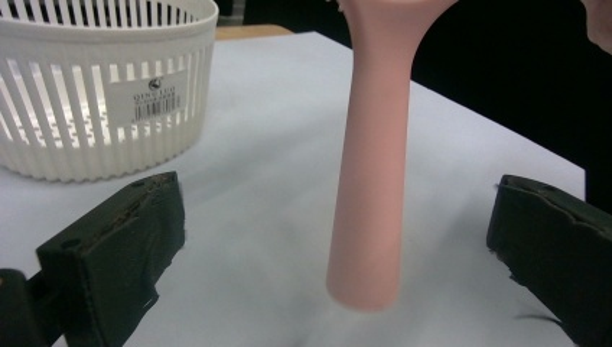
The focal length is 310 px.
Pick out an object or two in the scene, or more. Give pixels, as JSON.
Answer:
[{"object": "brush handle", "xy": [371, 174]}]

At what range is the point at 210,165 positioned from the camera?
0.248 m

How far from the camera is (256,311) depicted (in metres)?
0.170

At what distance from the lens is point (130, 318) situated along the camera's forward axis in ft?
0.215

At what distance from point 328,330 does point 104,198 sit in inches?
6.28

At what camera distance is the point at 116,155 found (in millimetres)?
199

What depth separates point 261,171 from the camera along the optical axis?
25.9cm

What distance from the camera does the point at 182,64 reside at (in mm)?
195

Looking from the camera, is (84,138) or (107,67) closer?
(107,67)

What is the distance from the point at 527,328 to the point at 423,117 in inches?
11.48

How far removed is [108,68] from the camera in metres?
0.161

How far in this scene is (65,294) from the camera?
5.5 centimetres

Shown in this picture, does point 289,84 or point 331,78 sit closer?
point 289,84

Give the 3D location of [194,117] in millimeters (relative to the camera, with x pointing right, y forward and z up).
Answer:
(-85, 236, 42)

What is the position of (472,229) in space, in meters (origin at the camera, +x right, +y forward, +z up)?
(0.147, 0.274, -0.049)

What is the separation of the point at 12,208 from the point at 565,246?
0.816 ft

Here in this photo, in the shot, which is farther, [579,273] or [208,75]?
[208,75]

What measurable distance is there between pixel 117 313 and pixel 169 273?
4.75 inches
